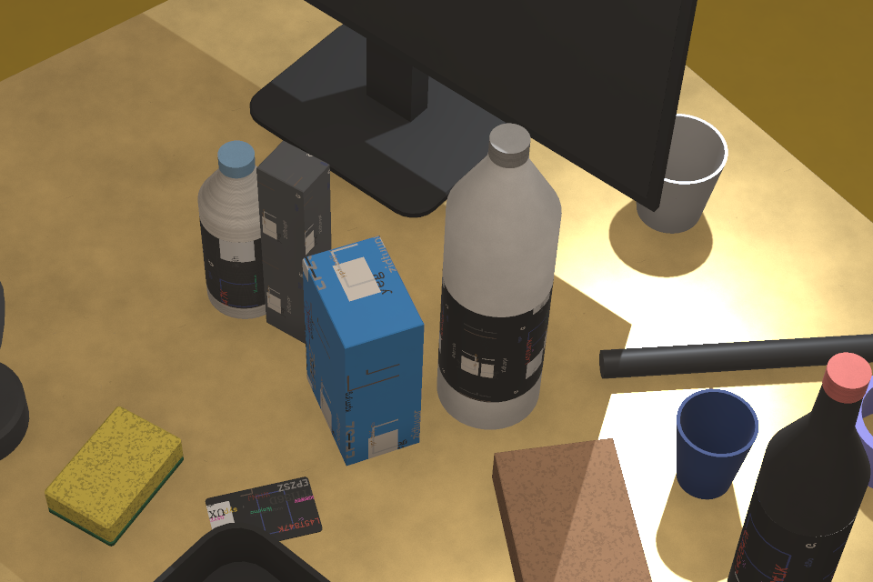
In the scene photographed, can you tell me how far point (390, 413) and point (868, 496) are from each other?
0.401 metres

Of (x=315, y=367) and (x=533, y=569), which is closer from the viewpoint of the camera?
(x=533, y=569)

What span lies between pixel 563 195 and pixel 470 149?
9.8 cm

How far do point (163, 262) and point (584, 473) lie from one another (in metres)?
0.436

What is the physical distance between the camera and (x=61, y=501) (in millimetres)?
1520

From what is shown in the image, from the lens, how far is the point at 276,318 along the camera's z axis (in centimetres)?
165.7

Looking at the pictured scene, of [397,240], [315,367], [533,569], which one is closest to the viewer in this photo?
[533,569]

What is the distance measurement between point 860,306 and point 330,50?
565mm

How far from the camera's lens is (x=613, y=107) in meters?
1.584

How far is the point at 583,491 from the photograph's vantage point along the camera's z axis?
1.530 m

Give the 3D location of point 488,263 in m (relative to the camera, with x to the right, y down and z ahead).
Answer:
(0.039, -0.021, 1.438)

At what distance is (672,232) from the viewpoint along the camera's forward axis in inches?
68.81

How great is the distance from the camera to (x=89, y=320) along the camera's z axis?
1668 mm

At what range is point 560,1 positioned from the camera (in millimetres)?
1545

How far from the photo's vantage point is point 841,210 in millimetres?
1773

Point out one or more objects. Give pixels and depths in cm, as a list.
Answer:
- bottle (808, 486): 134.4 cm

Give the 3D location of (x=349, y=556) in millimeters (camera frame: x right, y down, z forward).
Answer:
(-69, 211, 1530)
